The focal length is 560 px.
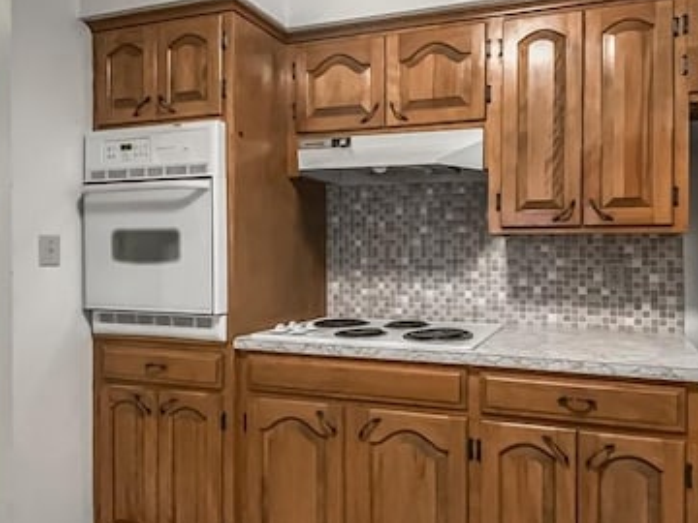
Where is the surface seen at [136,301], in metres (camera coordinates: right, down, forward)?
(-0.79, 0.15, 2.27)

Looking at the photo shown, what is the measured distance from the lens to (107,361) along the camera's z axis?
7.90 ft

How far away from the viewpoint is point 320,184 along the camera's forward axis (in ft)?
8.69

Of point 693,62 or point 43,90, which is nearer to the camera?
point 693,62

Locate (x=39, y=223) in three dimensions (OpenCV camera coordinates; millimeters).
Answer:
(-1126, -140, 2253)

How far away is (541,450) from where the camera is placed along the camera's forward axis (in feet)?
5.38

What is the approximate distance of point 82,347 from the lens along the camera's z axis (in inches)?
94.6

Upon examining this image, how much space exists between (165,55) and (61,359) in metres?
1.23

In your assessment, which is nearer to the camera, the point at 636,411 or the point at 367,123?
the point at 636,411

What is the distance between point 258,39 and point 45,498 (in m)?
1.91

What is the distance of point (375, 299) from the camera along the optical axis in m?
2.58

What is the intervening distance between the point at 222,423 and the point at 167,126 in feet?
3.68

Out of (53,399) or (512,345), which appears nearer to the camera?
(512,345)

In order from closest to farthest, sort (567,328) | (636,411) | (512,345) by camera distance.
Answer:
1. (636,411)
2. (512,345)
3. (567,328)

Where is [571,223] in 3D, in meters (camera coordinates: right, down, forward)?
(0.79, -0.13, 1.92)

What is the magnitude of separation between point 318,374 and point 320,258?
79 cm

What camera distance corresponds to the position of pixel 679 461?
1465mm

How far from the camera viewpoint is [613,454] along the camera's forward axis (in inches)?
60.7

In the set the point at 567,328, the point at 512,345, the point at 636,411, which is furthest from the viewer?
the point at 567,328

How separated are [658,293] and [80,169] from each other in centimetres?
233

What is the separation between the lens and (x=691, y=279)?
2015mm

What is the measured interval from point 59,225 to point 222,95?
82 centimetres

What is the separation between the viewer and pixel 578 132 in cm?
189
